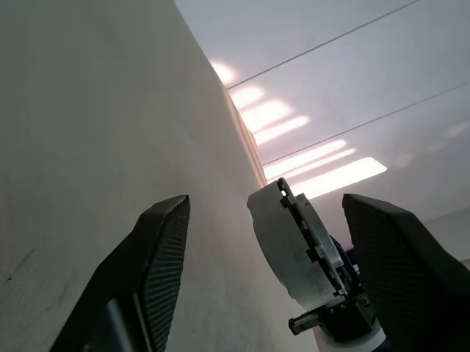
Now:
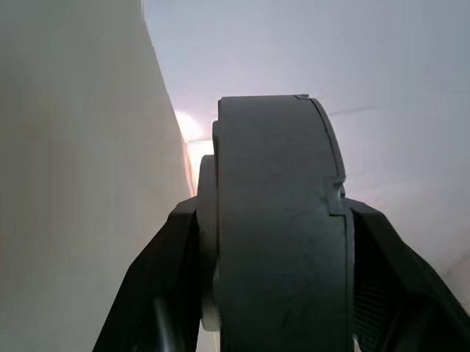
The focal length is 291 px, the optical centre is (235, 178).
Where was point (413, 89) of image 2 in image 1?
out of view
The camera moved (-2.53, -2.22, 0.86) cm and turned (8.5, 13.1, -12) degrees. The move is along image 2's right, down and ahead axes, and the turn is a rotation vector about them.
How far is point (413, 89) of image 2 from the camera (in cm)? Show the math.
Match in image 1: out of view, so can't triangulate
Estimated depth: about 73.7 cm
